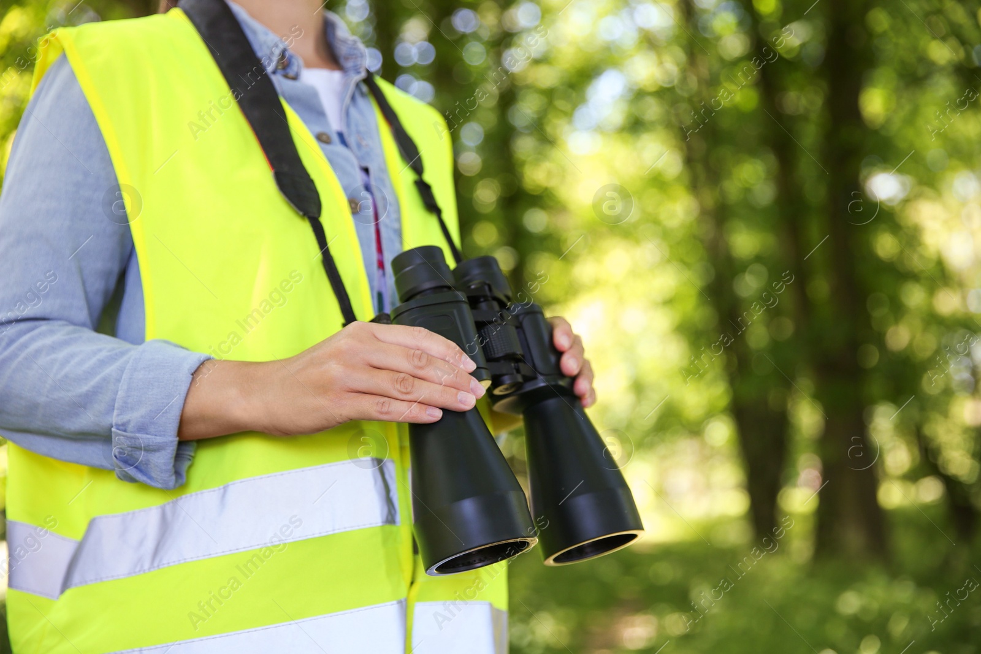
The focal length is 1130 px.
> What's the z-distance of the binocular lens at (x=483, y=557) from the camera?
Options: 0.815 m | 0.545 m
0.815 m
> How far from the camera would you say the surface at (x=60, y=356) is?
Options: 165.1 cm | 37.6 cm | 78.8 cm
78.8 cm
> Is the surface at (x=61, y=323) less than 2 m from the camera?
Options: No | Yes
Yes
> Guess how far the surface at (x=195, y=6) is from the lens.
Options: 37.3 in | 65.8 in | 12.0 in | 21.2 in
37.3 in
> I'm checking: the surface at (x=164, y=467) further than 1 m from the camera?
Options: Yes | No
No
